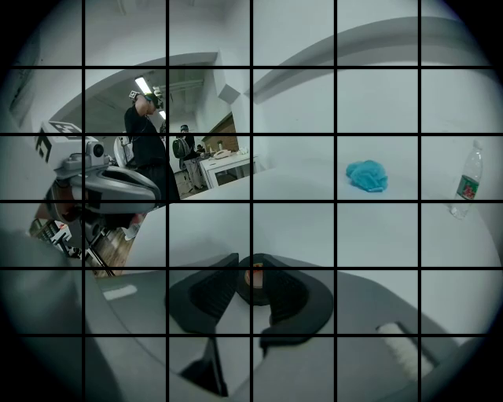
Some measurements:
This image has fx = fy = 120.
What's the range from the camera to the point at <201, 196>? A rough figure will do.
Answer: about 46 cm
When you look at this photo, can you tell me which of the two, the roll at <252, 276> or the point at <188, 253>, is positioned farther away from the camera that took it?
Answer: the point at <188, 253>
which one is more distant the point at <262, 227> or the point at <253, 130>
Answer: the point at <253, 130>
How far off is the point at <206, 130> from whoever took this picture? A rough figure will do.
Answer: about 356 cm
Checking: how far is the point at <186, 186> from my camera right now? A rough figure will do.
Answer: about 326 cm
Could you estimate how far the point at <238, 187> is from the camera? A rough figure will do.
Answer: about 48 cm
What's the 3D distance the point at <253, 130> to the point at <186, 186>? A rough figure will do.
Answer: about 282 cm
